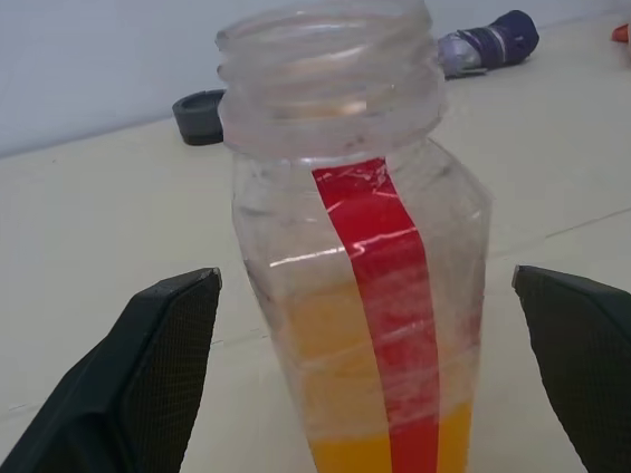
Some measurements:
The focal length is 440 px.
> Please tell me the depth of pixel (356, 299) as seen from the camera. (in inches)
3.1
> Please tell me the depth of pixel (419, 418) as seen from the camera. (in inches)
3.3
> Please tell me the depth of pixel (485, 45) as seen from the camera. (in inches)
18.3
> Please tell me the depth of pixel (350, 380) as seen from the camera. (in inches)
3.1
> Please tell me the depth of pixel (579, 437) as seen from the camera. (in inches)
2.9
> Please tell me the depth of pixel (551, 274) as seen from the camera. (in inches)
3.4
